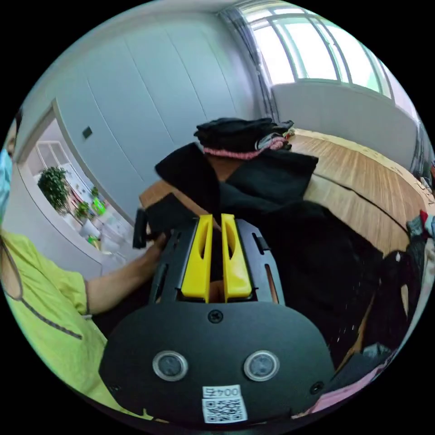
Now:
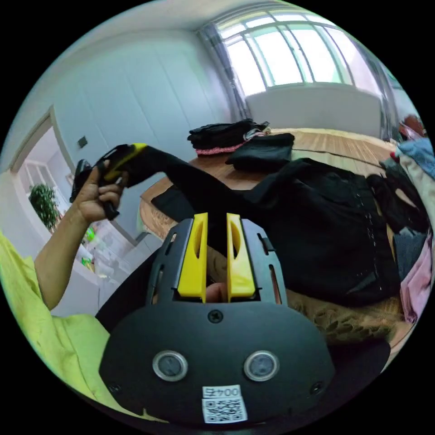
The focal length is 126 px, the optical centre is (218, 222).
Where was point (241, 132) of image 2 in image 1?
[253, 138]
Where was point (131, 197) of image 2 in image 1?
[137, 187]
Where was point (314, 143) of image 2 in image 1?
[341, 168]
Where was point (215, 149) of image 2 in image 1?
[223, 151]
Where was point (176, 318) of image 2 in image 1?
on the gripper
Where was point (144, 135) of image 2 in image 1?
[153, 123]
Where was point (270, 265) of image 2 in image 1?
on the gripper
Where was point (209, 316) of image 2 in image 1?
on the gripper
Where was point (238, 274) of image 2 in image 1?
moved
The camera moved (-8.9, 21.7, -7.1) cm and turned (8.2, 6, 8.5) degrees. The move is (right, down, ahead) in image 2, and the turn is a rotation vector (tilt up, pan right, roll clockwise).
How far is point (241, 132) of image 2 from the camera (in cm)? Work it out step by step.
Match in image 1: (253, 138)
Lens distortion: too large to triangulate
Estimated depth ~ 67.7 cm
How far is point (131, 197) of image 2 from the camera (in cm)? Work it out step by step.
Match in image 1: (137, 187)
Lens distortion: too large to triangulate
Estimated depth ~ 128.9 cm
